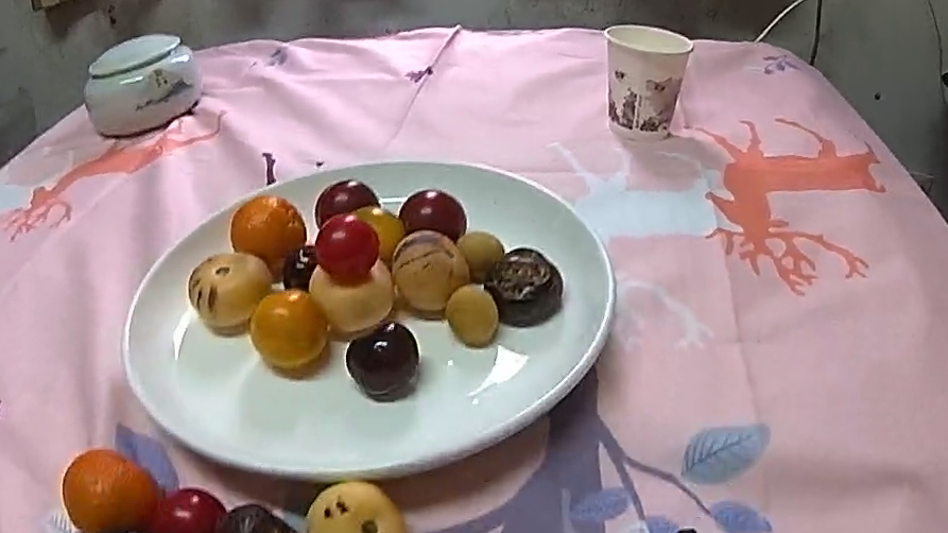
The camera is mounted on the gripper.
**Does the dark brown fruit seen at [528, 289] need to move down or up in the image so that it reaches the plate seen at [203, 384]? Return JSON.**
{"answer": "down"}

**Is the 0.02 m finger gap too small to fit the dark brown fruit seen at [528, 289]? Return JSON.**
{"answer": true}

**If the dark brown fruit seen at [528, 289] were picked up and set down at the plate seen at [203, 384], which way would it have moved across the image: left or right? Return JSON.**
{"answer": "left"}

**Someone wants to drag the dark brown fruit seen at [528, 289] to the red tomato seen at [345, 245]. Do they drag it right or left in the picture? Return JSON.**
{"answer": "left"}

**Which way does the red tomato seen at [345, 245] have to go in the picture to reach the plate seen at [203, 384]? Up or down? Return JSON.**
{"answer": "down"}

